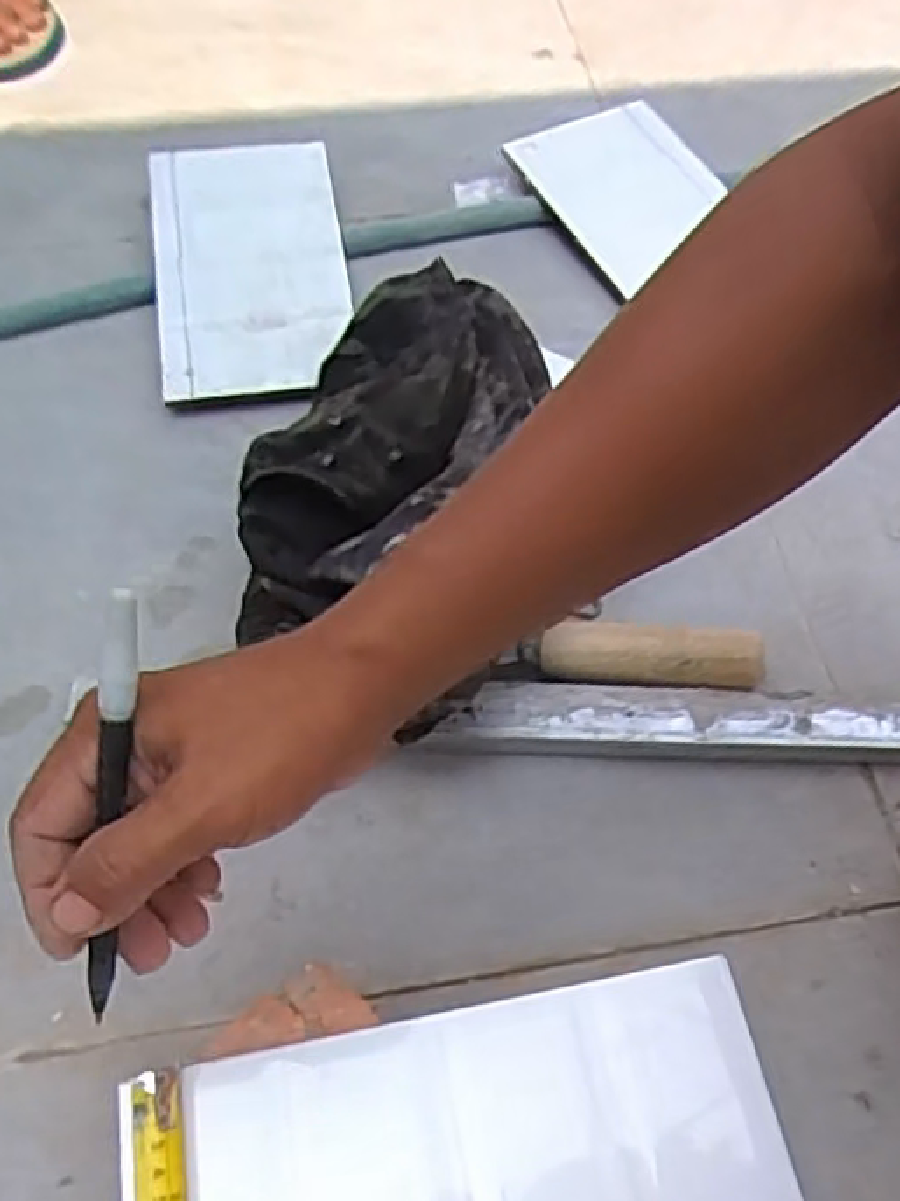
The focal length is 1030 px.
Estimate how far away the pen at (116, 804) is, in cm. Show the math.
Opposite edges: (122, 590), (105, 1013)
True size across the view ≈ 13.3 cm
Size in pixels = sqrt((122 - 105)^2 + (1013 - 590)^2) = 423 px
Depth = focal length * true size / size in pixels = 1030 * 13.3 / 423 = 32.4 cm
